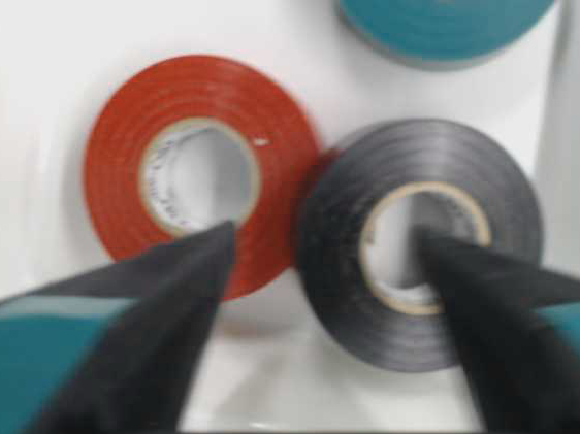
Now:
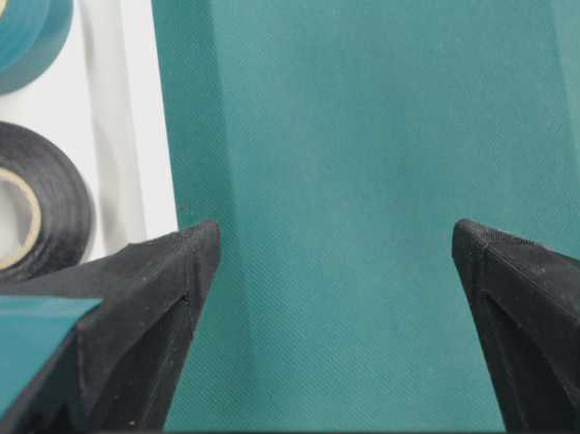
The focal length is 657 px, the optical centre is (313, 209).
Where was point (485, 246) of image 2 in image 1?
on the gripper
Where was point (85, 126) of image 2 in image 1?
[530, 143]
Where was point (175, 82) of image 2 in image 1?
out of view
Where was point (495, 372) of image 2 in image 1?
on the gripper
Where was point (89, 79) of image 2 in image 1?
[551, 85]
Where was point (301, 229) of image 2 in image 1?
out of view
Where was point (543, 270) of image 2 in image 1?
on the gripper
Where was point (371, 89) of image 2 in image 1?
out of view
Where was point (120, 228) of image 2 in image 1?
hidden
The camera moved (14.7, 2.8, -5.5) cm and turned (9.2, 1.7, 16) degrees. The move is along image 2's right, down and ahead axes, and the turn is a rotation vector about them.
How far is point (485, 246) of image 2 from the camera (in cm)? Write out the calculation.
In image 1: it moves with the camera, so can't triangulate
Estimated depth: about 13.6 cm
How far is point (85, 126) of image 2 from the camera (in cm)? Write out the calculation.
In image 1: (530, 143)
Lens distortion: small
Corrected for the turn = (530, 143) rotated by (-9.2, -1.7, -16) degrees = (495, 194)
Shift in x = 495 - 85 = 410 px
Pixels from centre = 495 - 313 = 182 px
Depth = (focal length * move right - pixels from centre * move ahead) / shift = (657 * 14.7 - 182 * (-5.5)) / 410 = (9657.9 - (-1001)) / 410 = 10658.9 / 410 = 26.0 cm
